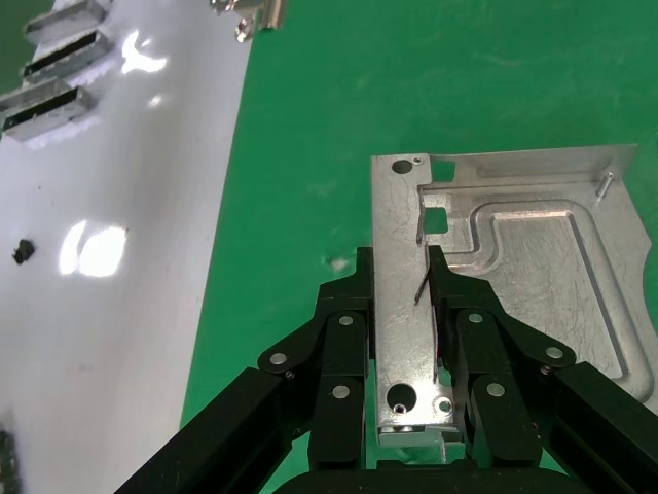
Input: checking depth order, the surface at (468,136) or the surface at (241,403) nearer the camera?
Output: The surface at (241,403)
Input: Estimate the distance from the camera to the surface at (425,139). Give it in mm.
Output: About 234 mm
Input: Could you check which is nearer to the camera, the surface at (376,110) or the surface at (556,149)?
Output: The surface at (556,149)
Input: Report the depth value at the surface at (405,86). Give it in mm.
Output: About 252 mm
Input: What's the z-distance of the surface at (286,170) from the camera? Give it in mm.
Output: About 263 mm
